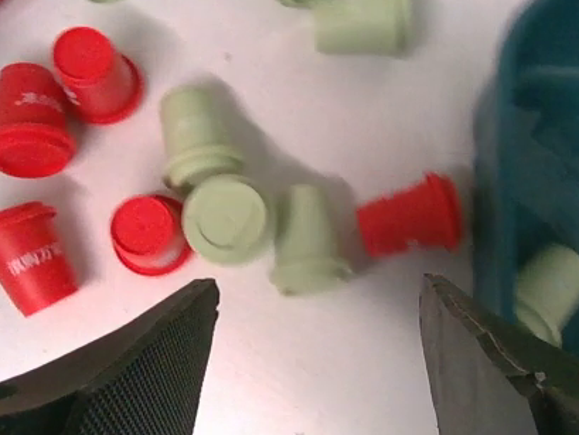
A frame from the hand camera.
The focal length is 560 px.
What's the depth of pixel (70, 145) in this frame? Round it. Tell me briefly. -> Depth: 25 centimeters.
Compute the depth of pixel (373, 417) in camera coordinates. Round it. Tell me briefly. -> About 25 centimeters from the camera.
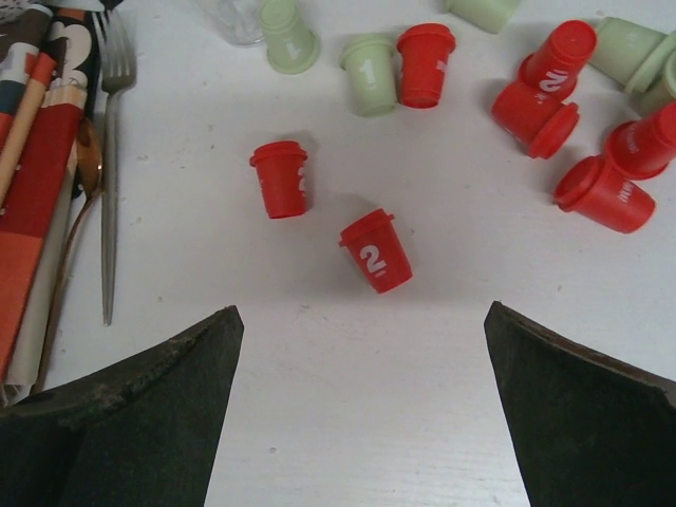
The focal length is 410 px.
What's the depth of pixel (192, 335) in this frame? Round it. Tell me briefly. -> Depth: 11 centimeters.
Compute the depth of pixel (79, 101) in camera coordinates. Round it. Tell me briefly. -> About 28 centimeters from the camera.
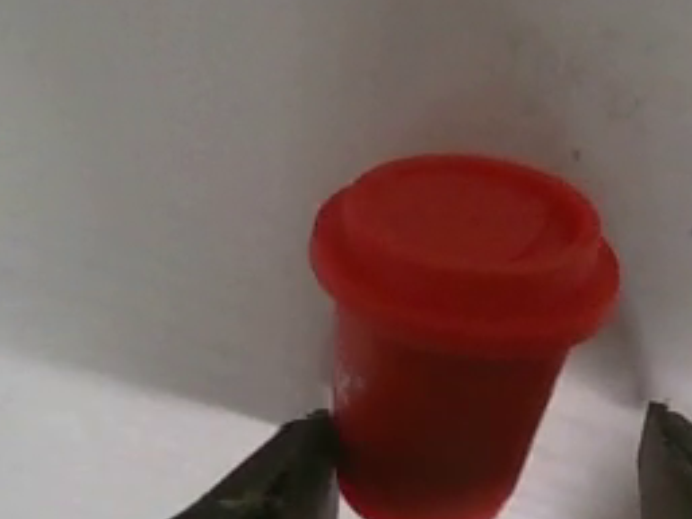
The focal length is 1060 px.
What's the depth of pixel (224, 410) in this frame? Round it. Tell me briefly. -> Depth: 15 centimeters.
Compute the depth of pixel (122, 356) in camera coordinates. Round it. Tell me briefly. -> About 15 centimeters from the camera.
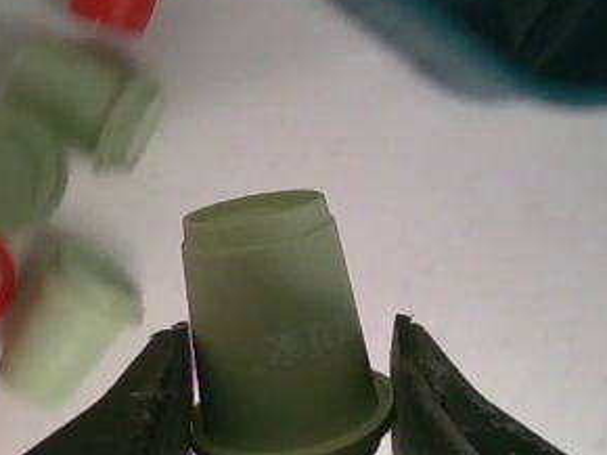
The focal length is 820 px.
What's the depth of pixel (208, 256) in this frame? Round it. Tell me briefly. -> Depth: 13 centimeters.
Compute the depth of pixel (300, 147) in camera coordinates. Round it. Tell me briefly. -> About 28 centimeters from the camera.
